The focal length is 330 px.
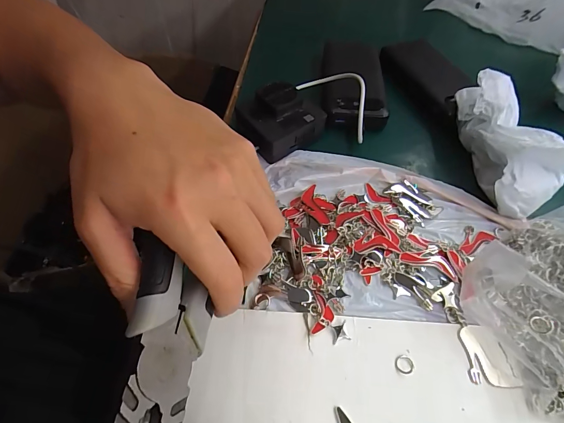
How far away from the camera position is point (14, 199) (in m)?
0.91

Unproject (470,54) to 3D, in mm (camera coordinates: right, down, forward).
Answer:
(325, -273, 570)

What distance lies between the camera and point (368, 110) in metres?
0.38

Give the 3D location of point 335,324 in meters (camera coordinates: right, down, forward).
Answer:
(0.040, 0.085, 0.257)

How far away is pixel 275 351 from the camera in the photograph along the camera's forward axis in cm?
24.8

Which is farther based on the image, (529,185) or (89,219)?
(529,185)

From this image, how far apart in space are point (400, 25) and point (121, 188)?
0.87 m

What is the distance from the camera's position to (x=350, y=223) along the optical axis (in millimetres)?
308

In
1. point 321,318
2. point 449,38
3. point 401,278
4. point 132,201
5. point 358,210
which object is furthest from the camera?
point 449,38

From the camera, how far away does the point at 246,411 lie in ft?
0.75

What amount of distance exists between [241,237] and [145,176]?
5.3 cm

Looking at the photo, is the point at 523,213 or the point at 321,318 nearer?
the point at 321,318

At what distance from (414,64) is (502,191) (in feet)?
0.75

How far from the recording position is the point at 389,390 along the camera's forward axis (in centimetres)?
23.9

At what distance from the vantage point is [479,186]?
338 millimetres

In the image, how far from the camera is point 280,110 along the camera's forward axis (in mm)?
343

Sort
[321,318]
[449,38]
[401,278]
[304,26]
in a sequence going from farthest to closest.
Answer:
[304,26]
[449,38]
[401,278]
[321,318]

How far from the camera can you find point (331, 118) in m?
0.38

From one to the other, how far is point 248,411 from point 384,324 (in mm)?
117

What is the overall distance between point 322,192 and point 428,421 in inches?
7.78

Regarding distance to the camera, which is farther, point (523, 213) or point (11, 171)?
point (11, 171)

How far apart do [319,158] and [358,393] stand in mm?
220

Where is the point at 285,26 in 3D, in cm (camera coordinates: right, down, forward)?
(1.0, -49.6, 86.4)
